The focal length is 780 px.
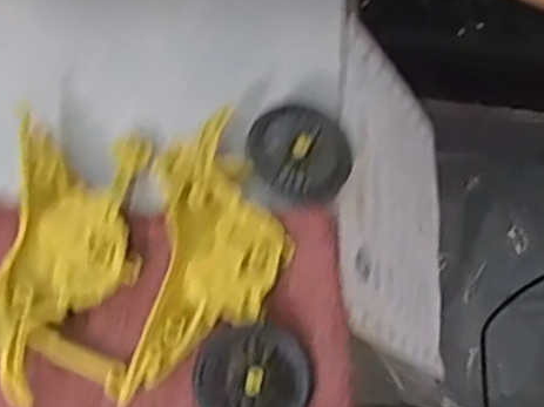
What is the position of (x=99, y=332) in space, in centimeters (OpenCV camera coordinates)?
(-5.8, 4.4, 26.1)

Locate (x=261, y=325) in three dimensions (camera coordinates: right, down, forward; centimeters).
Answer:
(-0.4, 4.1, 25.8)

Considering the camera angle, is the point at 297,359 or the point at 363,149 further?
the point at 363,149

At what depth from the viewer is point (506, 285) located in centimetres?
93.2

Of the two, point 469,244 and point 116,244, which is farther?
point 469,244

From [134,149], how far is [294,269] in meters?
0.07

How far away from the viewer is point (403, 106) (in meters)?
0.37

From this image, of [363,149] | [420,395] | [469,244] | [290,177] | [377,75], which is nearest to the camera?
[290,177]

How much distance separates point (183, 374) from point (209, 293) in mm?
29

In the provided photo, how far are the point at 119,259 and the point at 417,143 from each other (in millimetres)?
174

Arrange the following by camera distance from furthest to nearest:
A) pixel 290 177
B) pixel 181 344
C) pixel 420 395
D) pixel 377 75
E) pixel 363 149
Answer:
1. pixel 420 395
2. pixel 377 75
3. pixel 363 149
4. pixel 290 177
5. pixel 181 344

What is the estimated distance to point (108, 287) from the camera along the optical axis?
0.26 m

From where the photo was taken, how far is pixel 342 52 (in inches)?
12.25

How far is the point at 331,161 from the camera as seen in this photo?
284 mm

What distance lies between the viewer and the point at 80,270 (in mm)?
261

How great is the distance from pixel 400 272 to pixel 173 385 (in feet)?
0.37

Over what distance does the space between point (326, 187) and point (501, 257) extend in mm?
720

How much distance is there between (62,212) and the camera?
0.27 m

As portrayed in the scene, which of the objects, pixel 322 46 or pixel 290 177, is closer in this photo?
pixel 290 177

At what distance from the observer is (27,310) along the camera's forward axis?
251mm

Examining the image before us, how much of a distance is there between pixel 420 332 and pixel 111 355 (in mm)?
139

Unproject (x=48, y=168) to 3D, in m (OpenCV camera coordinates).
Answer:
(-0.079, -0.012, 0.274)

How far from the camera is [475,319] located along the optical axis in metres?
0.93
